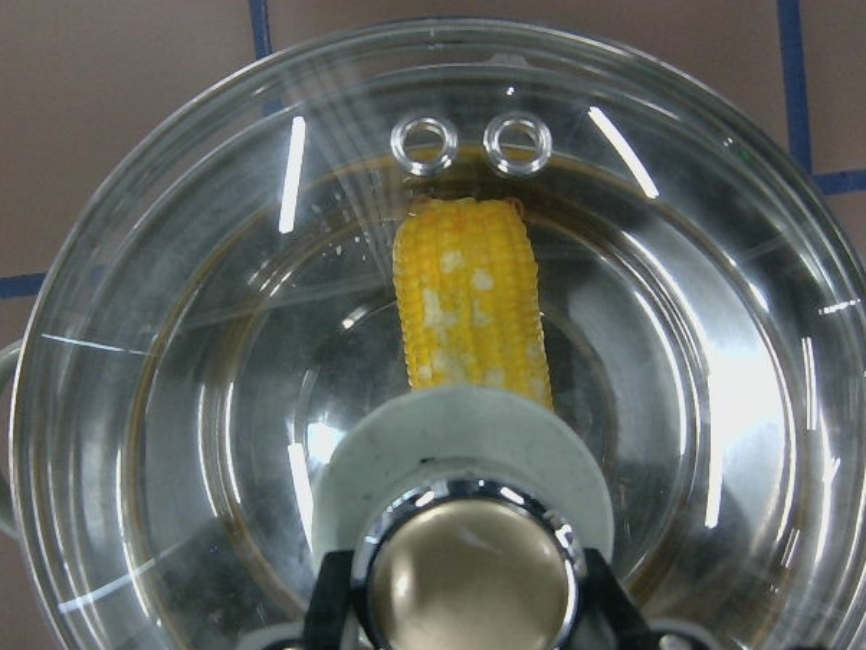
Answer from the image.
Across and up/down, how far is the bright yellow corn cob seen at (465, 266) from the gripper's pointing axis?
Right 0.3 in, up 3.0 in.

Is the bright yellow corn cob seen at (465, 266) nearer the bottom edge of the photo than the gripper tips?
No.

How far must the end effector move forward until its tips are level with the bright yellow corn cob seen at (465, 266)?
About 2.8 in.

